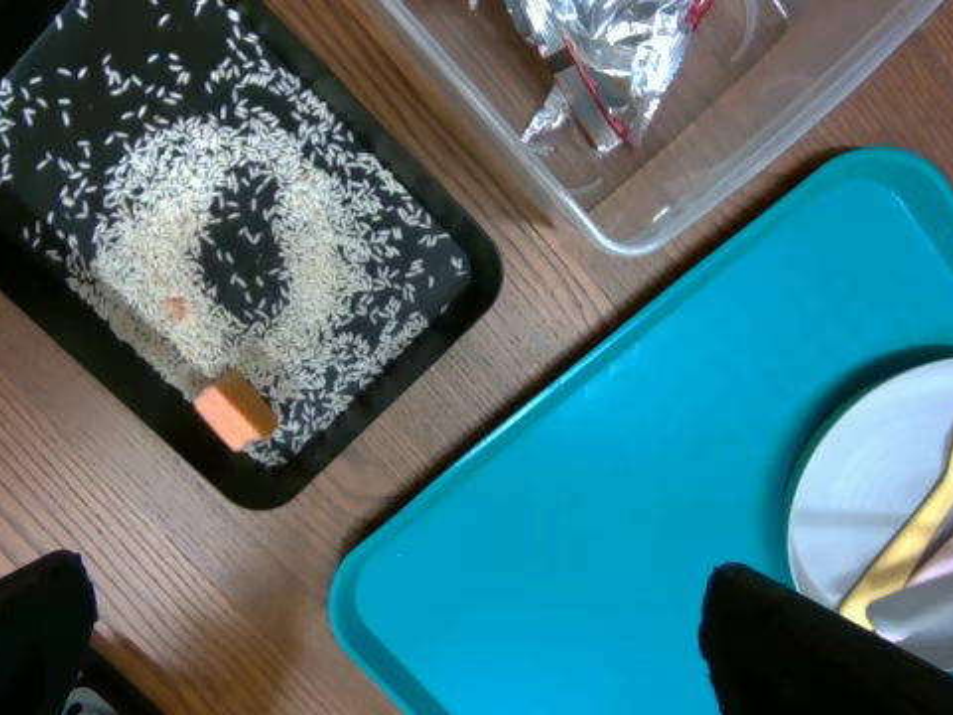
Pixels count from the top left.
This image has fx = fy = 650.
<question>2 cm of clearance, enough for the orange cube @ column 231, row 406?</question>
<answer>No</answer>
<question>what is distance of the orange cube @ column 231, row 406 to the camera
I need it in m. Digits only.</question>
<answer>0.322</answer>
